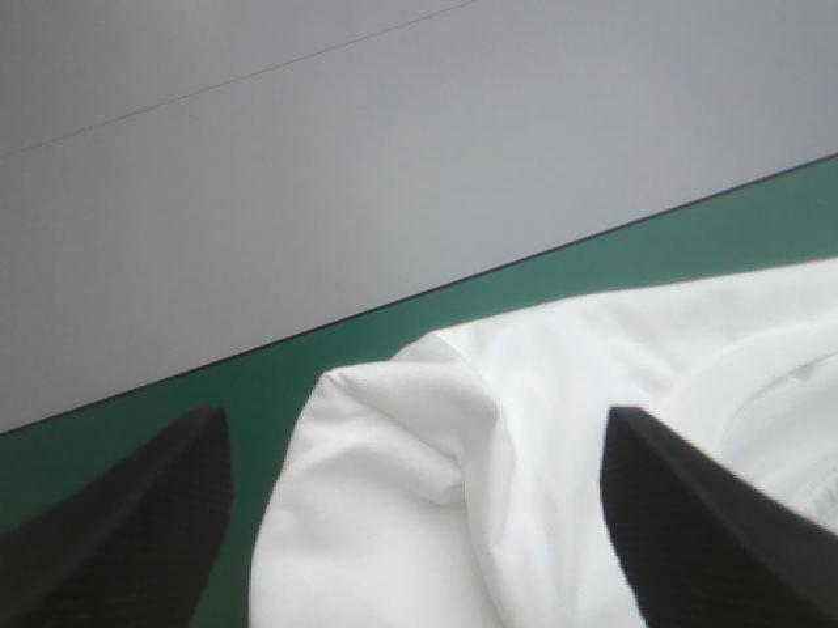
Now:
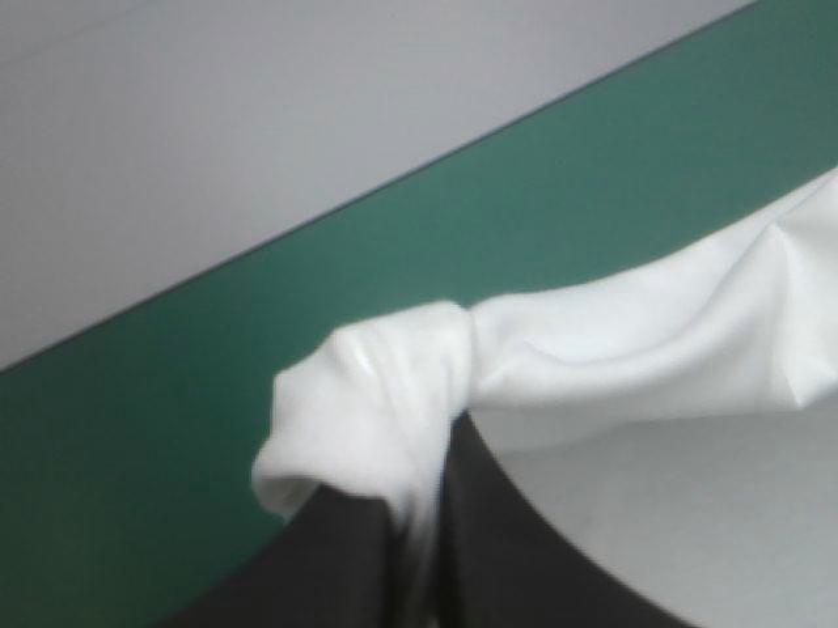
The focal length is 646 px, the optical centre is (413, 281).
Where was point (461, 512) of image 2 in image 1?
on the gripper
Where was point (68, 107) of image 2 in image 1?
[346, 110]
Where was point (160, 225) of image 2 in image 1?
[442, 234]
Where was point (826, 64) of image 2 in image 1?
out of view
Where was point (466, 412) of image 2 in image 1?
moved
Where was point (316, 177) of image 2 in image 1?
[625, 203]
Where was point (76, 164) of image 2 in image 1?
[352, 163]
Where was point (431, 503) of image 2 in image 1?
moved
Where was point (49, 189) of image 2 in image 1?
[324, 184]
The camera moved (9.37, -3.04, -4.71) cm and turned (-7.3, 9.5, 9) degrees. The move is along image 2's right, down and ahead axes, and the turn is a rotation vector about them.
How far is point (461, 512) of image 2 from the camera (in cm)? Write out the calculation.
Same point in image 1: it moves with the camera, so can't triangulate
Depth by eye ≈ 8.1 cm
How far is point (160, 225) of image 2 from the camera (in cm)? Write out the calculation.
Same point in image 1: (442, 234)
Lens distortion: small
Without the rotation = (442, 234) rotated by (7.3, -9.5, -9) degrees = (320, 154)
Shift in x = 320 - 160 = 160 px
Pixels from centre = 320 - 413 = -93 px
Depth = (focal length · move right - pixels from centre · move ahead) / shift = (646 · 9.37 - (-93) · (-4.71)) / 160 = (6053.02 - 438.03) / 160 = 5614.99 / 160 = 35.1 cm
